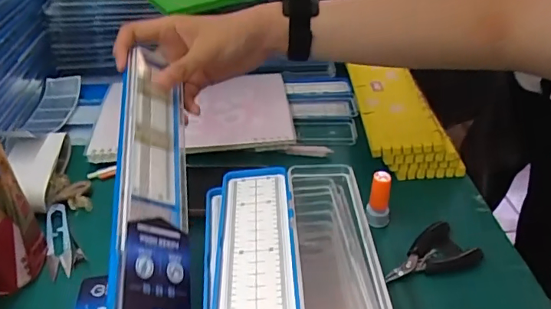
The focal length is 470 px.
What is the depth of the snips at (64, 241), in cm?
48.5
